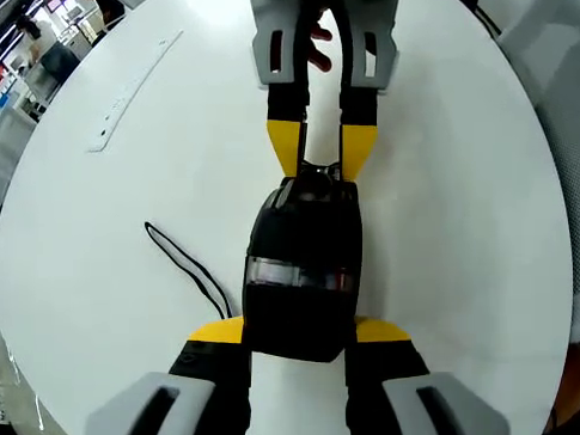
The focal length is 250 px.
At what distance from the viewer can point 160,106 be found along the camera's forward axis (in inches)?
10.89

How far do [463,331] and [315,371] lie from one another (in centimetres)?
10.8

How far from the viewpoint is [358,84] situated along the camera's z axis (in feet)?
0.42

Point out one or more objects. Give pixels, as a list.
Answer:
- hook [321,169]

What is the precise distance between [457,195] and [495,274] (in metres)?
0.07

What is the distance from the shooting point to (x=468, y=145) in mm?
181

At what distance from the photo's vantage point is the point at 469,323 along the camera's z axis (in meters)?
0.14

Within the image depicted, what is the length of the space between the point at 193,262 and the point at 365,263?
0.13m

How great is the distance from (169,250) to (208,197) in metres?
0.06

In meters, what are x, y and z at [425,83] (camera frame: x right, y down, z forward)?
(0.142, -0.142, 0.213)

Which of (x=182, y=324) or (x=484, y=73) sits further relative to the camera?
(x=484, y=73)

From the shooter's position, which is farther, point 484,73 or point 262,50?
point 484,73

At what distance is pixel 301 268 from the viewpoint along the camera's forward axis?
0.275ft

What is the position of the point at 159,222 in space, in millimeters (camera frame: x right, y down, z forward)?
(-121, 6, 213)

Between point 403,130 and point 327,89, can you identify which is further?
point 327,89

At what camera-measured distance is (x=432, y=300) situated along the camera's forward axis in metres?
0.15

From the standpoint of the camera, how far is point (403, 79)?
21.9 centimetres

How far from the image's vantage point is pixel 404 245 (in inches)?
6.55
